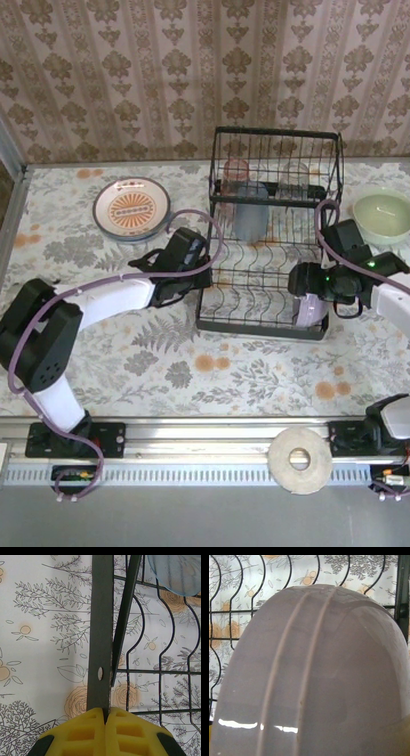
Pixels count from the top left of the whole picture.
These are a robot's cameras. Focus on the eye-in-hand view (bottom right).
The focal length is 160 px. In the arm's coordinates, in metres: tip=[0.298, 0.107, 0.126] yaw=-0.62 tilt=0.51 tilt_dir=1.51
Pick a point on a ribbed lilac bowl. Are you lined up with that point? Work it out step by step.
Ribbed lilac bowl: at (317, 672)
Where the gripper would land: (354, 682)
Offset right in the image ≈ 0.007 m (as if seen from straight overhead; perspective puts the point's pixel left of the landing spot)
Offset up in the image ≈ 0.030 m
Image right, in the arm's axes = (cos(yaw), sin(yaw)) = (cos(-0.62), sin(-0.62)) = (0.814, -0.581)
Image up, in the arm's axes = (-sin(yaw), cos(yaw)) = (0.581, 0.814)
Move = offset right · image right + offset up · image up = 0.007 · (0.814, -0.581) + 0.030 · (0.581, 0.814) = (0.023, 0.020) m
Target = tip + move = (0.298, 0.107) + (0.023, 0.020) = (0.321, 0.127) m
Distance to move = √(0.023² + 0.020²) = 0.030 m
Lined up (within 0.02 m)? 0.030 ≥ 0.02, so no
